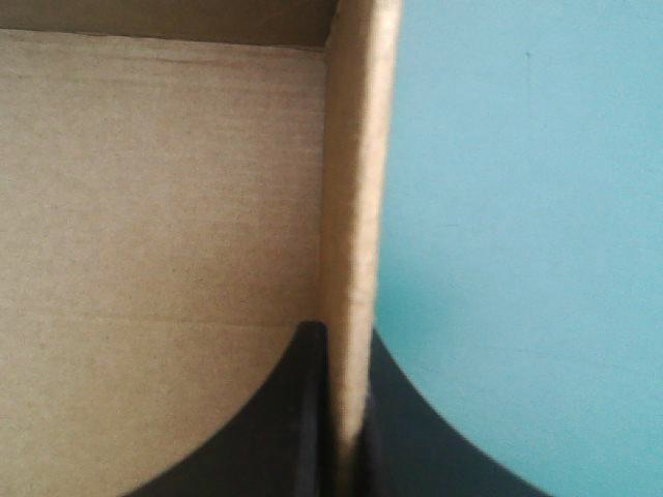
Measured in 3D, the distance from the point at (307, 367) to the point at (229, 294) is 8.5cm.
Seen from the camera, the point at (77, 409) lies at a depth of 17.9cm.
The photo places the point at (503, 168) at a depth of 18.6cm.
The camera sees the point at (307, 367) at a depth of 9.5cm.
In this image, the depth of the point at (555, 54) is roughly 18.5cm.
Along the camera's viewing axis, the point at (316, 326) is 11.4cm out.
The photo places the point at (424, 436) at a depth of 7.4cm.
